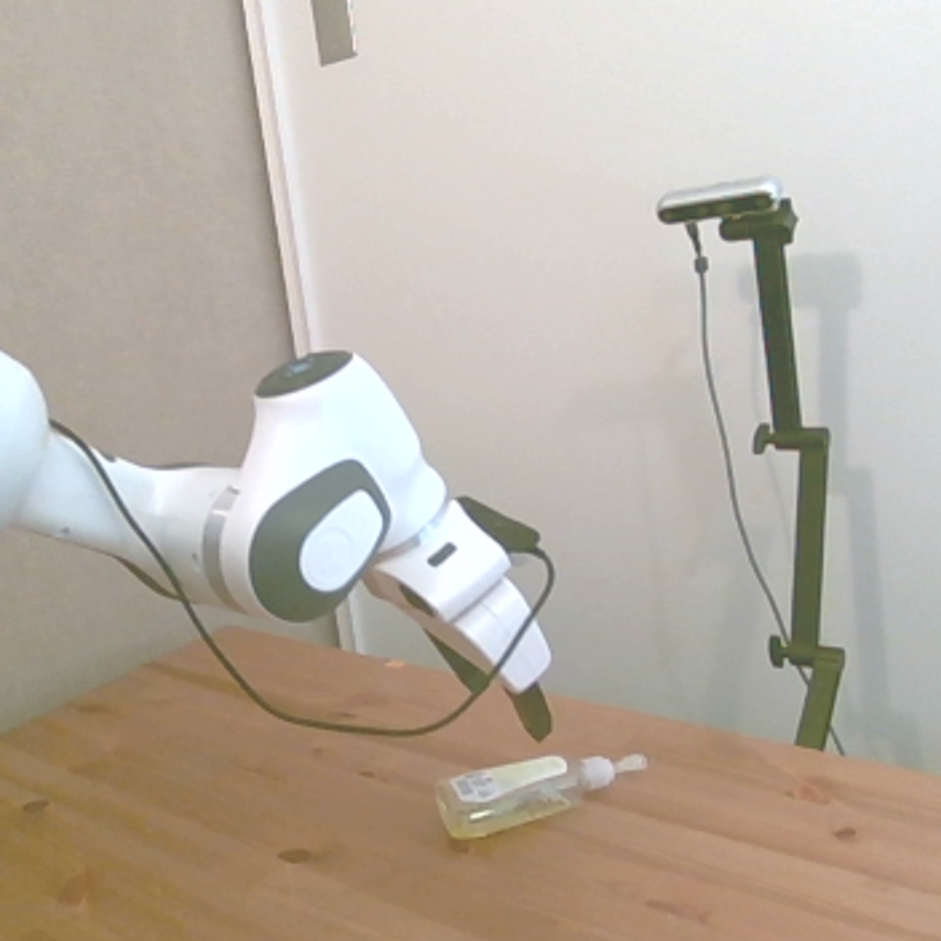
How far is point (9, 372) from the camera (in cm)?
51.4
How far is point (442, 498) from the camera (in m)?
0.725
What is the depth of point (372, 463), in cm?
68.0
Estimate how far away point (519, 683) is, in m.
0.716
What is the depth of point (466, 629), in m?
0.698
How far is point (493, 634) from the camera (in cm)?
70.0
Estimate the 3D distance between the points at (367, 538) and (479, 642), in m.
0.108
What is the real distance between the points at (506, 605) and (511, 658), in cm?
3.7
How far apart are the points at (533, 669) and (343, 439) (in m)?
0.204
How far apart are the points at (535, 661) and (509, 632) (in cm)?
3.2
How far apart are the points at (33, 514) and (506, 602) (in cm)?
30.4
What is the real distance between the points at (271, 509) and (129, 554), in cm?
12.8
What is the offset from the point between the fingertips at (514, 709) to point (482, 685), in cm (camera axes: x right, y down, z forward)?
-2.3, -1.4, 3.1
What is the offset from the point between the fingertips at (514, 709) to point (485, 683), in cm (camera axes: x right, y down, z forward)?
-2.1, -1.6, 3.1
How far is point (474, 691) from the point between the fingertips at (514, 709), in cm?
4.2
